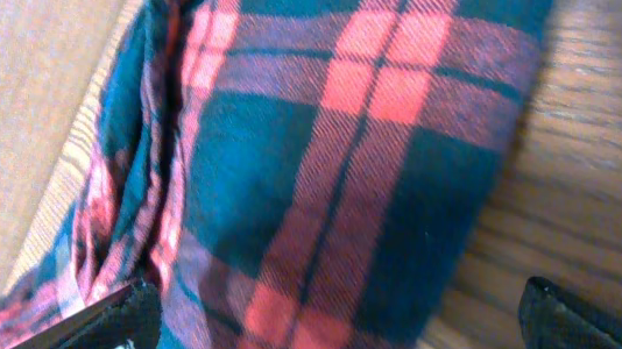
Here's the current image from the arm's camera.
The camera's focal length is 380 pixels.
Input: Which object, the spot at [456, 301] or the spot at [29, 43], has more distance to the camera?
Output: spot at [29, 43]
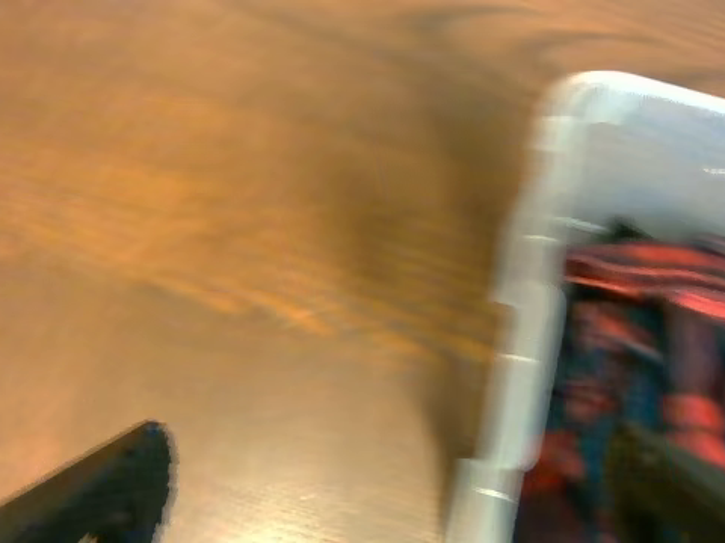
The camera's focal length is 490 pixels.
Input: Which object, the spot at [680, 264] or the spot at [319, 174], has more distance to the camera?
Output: spot at [319, 174]
